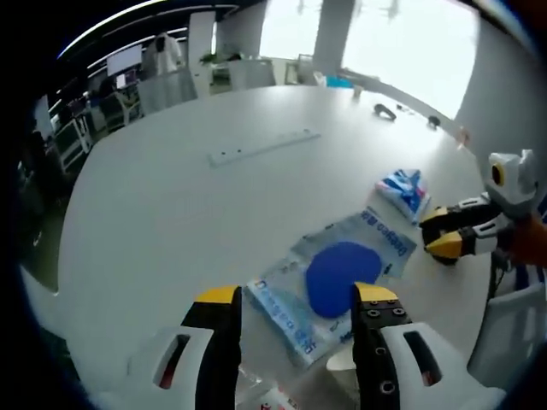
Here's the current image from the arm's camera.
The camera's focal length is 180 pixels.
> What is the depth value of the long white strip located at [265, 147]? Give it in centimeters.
37.2
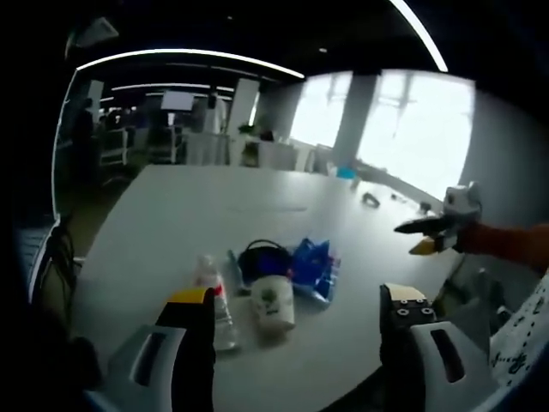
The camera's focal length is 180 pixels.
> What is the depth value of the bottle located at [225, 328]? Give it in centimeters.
20.7
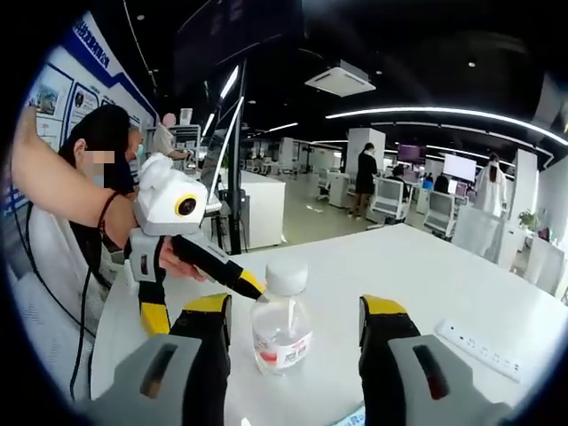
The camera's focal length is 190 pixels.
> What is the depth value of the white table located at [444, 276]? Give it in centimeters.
40.0
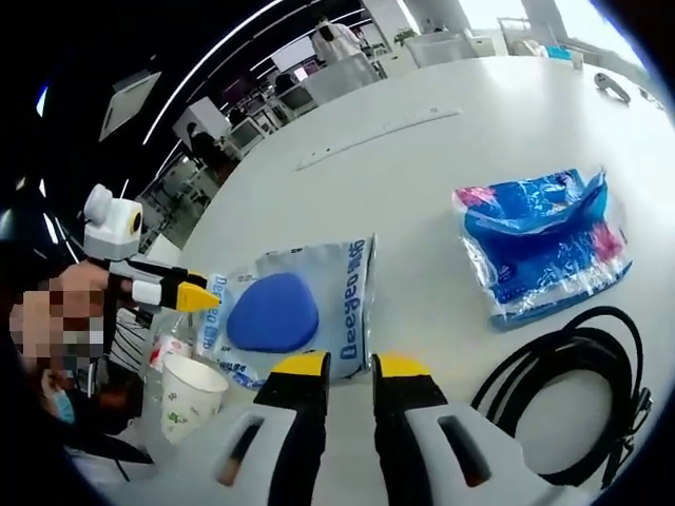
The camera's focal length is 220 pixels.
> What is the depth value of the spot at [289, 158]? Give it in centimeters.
45.7
